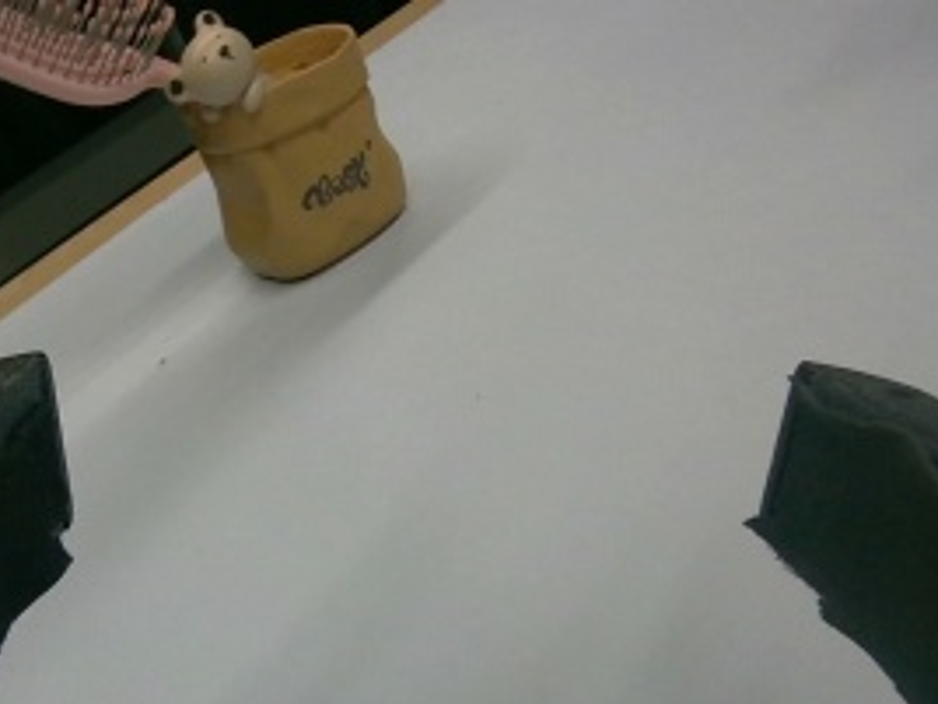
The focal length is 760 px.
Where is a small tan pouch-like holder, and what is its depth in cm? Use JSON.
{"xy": [306, 169], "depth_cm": 30.0}
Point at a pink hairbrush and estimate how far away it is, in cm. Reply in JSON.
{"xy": [40, 40], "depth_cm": 24.7}
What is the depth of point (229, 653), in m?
0.201
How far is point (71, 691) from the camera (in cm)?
20.8
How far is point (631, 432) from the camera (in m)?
0.210
